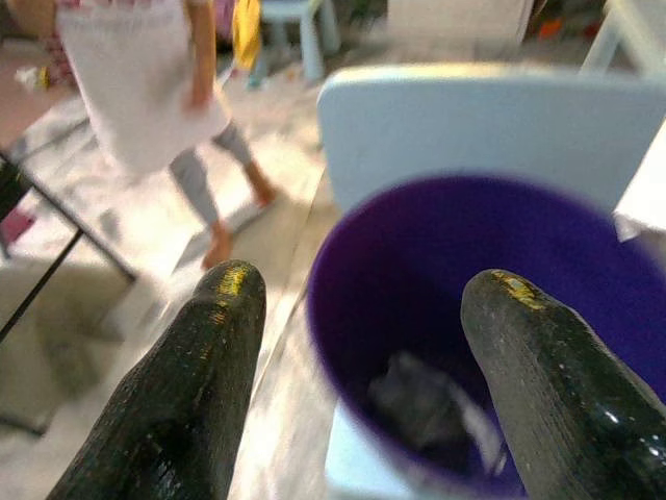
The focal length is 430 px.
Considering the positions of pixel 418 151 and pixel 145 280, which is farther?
pixel 145 280

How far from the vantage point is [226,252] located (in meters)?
1.120

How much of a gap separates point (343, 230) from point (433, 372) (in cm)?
28.5

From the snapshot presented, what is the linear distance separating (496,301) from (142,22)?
0.788m

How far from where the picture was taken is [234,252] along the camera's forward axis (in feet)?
3.727

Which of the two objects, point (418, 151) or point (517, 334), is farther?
point (418, 151)

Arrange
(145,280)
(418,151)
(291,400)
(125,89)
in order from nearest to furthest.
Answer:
(418,151), (125,89), (291,400), (145,280)

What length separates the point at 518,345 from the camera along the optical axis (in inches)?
2.96

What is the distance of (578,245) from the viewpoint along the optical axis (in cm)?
37.8

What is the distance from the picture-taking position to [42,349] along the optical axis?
0.991 m

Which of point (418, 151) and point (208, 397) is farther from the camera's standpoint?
point (418, 151)

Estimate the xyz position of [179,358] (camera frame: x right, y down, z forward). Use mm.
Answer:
(-23, 17, 63)

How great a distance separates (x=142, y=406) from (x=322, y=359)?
9.42 inches

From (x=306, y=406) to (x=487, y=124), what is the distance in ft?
2.136

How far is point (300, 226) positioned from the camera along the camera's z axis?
1.177 m

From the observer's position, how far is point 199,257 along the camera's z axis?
113.8 centimetres

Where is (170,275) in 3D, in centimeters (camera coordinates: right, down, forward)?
(-43.3, 7.4, 110.6)

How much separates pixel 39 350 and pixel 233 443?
115.7 cm

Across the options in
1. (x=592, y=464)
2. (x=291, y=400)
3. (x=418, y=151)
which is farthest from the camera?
(x=291, y=400)

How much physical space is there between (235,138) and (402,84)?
73.2 centimetres

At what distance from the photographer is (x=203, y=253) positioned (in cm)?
114.5

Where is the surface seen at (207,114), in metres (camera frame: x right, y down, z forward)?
(-0.267, -0.278, 0.882)

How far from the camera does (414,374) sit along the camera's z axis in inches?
22.13
